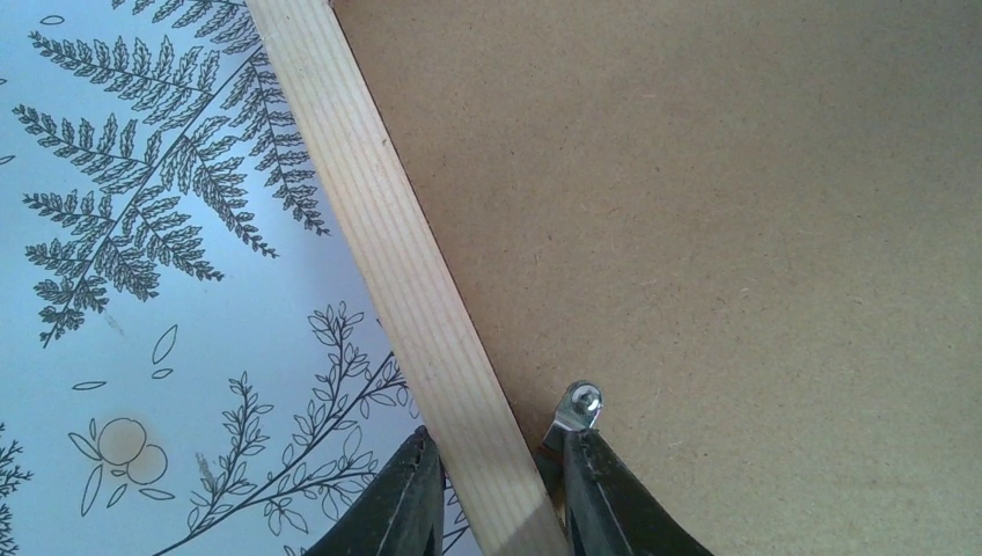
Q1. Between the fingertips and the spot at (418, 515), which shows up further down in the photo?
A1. the spot at (418, 515)

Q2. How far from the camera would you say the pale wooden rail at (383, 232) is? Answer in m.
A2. 0.100 m

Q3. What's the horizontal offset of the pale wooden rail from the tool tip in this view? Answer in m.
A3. left: 0.024 m

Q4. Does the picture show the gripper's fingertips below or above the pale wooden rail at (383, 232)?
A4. below

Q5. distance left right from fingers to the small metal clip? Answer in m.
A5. right: 0.018 m

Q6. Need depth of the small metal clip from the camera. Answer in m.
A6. 0.110 m

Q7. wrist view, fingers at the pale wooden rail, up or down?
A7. up

